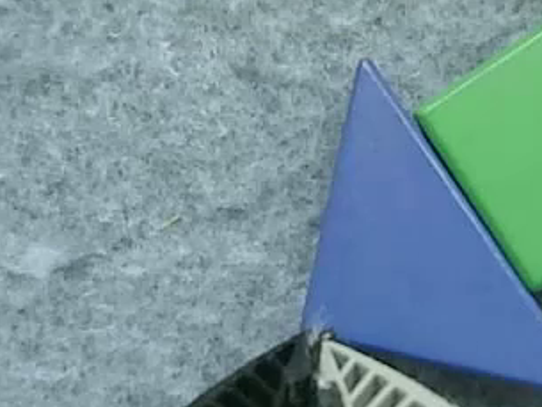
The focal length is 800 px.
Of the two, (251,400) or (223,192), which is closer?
(251,400)

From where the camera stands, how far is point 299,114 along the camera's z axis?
0.143 meters

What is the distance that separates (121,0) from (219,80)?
0.082 ft

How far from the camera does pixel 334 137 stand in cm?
14.1

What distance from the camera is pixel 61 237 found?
153mm

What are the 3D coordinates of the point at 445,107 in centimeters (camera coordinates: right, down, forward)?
(2.7, -1.5, 12.5)

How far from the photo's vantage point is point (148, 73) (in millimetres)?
152

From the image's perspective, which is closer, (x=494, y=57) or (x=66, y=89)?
(x=494, y=57)

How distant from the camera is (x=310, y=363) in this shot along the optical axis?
0.123 meters

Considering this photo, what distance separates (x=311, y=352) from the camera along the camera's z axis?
0.127m

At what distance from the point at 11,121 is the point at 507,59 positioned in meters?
0.093

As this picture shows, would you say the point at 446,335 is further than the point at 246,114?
No

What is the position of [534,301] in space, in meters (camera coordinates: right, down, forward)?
(0.040, 0.015, 0.120)

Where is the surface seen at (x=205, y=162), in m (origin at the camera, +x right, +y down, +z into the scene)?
(-0.012, -0.007, 0.147)

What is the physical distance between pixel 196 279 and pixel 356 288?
0.106 feet

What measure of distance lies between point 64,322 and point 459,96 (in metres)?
0.081

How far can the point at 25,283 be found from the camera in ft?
0.505

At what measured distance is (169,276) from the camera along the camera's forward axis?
146 mm

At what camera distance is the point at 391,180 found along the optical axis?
12.6 cm

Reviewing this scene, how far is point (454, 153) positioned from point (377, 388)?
1.52 inches
